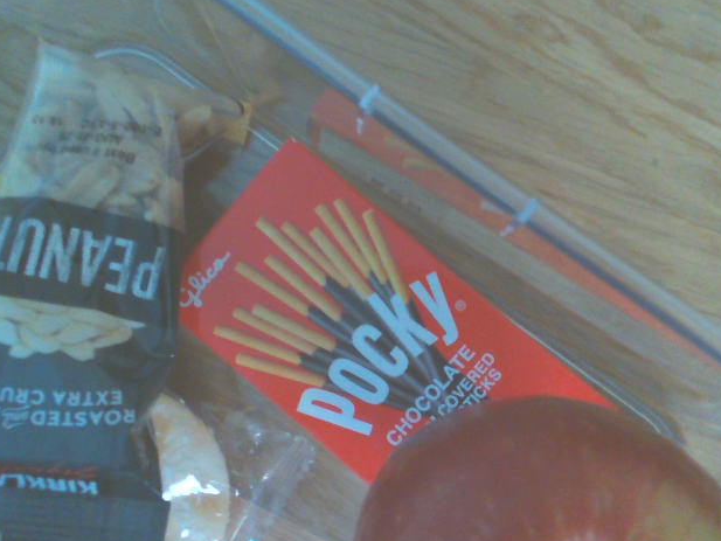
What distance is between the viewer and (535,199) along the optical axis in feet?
0.89

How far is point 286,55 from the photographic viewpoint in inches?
10.49

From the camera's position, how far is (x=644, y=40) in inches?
10.65

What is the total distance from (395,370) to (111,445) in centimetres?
8.9

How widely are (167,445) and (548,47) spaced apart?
0.20 m

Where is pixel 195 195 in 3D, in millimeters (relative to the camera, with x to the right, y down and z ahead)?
(-60, -27, 258)

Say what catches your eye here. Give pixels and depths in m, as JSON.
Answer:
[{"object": "red Pocky box", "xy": [375, 331], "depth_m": 0.232}, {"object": "peanut packet", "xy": [76, 261], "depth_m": 0.208}]

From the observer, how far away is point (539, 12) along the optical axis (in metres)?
0.27

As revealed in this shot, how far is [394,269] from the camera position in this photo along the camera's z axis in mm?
233

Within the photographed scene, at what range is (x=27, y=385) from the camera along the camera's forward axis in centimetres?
20.0

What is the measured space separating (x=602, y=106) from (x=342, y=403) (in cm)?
14.9

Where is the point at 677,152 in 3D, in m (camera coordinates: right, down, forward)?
(0.120, -0.045, 0.270)

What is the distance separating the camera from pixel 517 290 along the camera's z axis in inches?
10.72

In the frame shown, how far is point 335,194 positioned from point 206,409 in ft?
0.30

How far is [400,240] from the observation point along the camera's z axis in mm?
233
